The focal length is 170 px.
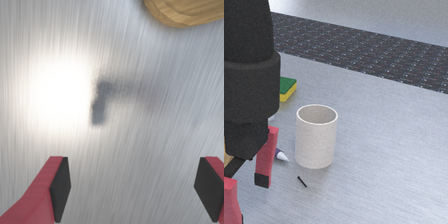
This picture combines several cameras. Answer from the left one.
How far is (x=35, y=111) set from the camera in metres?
0.14

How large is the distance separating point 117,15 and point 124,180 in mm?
135

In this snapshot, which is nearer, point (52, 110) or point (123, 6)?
point (123, 6)

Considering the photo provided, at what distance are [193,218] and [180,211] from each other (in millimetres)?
18

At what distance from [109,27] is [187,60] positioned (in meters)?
0.06

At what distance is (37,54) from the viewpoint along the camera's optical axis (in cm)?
12.1

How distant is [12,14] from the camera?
0.11m

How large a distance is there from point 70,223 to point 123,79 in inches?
6.22

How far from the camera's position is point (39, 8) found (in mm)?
112

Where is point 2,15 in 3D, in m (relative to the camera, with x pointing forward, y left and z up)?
(0.113, 0.070, 0.062)

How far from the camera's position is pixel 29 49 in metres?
0.12

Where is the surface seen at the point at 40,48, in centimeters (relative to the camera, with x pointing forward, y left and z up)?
(12.0, 4.9, 4.3)

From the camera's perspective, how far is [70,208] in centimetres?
17.2

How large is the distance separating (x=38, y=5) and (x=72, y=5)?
22 mm

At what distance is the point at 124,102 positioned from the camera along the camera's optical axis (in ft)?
0.44

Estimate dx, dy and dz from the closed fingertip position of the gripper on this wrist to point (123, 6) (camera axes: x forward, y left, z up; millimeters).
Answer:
(18, 4, 100)

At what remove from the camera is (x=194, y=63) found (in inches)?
4.83

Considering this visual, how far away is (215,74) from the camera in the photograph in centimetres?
12.5

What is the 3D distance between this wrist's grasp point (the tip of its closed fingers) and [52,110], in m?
0.08

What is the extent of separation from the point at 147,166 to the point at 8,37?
14.6 centimetres

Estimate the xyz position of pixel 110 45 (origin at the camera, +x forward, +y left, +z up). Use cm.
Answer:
(11.9, 0.1, 4.6)
